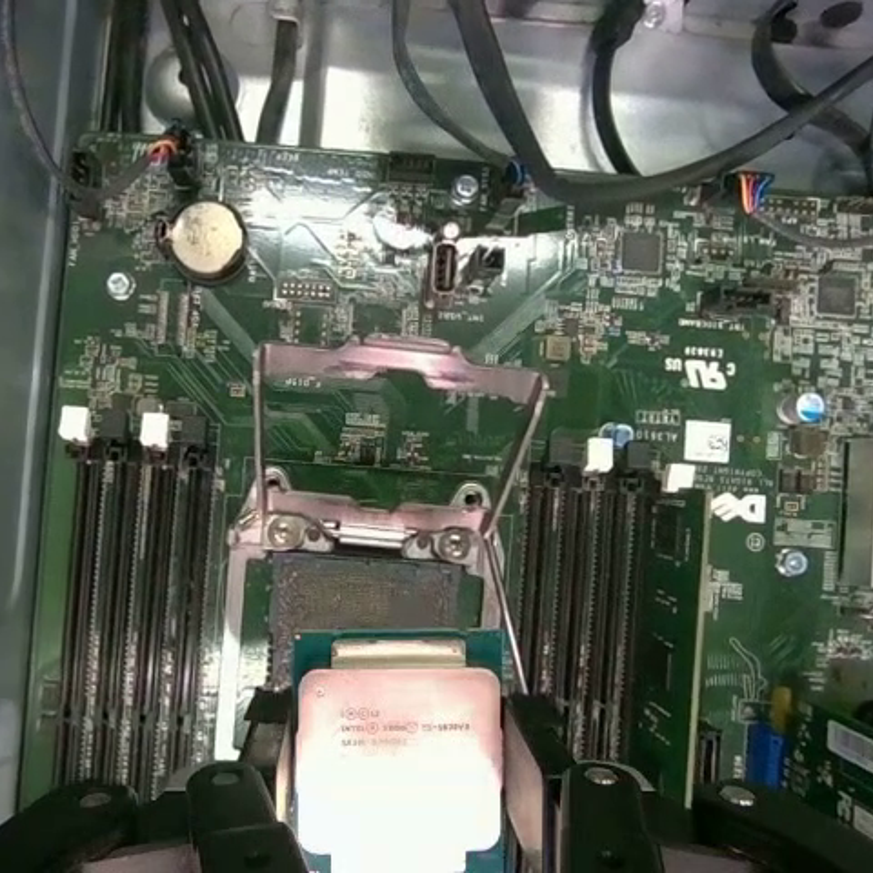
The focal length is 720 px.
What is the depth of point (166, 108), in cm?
21.9
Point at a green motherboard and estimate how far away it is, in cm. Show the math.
Position in the image: (681, 331)
Edge pixels: (48, 471), (844, 471)
Apparent span = 844 - 48 = 796 px
Physical span ≈ 22.6 cm
Depth = focal length · physical span / apparent span = 720 · 22.6 / 796 = 20.4 cm
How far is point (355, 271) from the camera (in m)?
0.204
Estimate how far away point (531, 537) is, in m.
0.201
